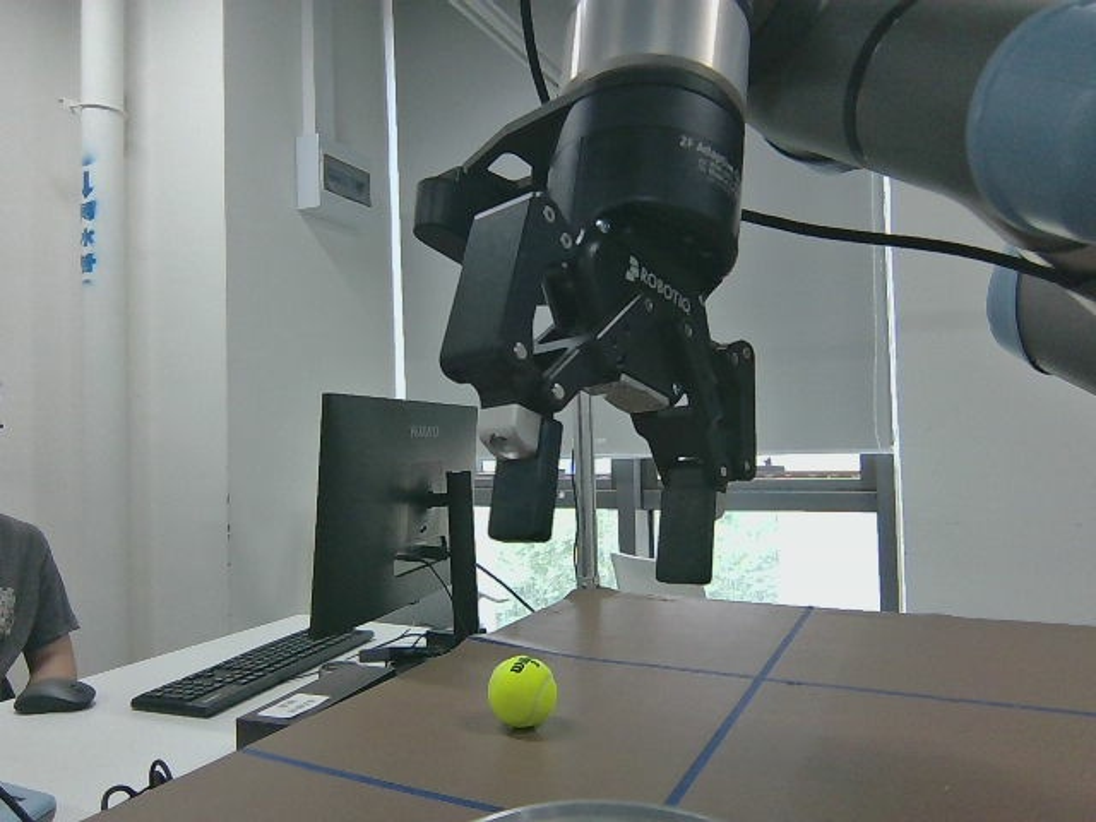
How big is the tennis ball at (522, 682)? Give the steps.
Actual span ≈ 6.6 cm
Opposite edges: (522, 656), (522, 728)
Span in the image = 728 − 656 = 72 px
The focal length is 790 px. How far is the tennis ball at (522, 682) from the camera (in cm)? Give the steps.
Depth = focal length × actual span ÷ span in the image = 790 × 6.6 ÷ 72 = 72.4 cm
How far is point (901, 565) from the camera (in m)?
2.379
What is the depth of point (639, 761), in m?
0.697
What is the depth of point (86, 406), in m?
2.341
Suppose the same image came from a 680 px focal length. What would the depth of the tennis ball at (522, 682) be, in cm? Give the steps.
Depth = focal length × actual span ÷ span in the image = 680 × 6.6 ÷ 72 = 62.3 cm
